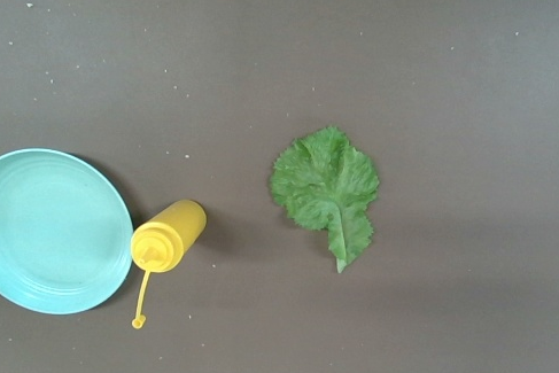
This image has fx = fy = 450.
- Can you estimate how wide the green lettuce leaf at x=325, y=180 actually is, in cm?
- roughly 14.2 cm
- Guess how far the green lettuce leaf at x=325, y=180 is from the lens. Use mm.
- roughly 517 mm
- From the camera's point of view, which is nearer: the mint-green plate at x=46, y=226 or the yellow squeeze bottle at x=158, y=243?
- the yellow squeeze bottle
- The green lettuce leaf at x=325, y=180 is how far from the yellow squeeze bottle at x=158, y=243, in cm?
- roughly 21.5 cm
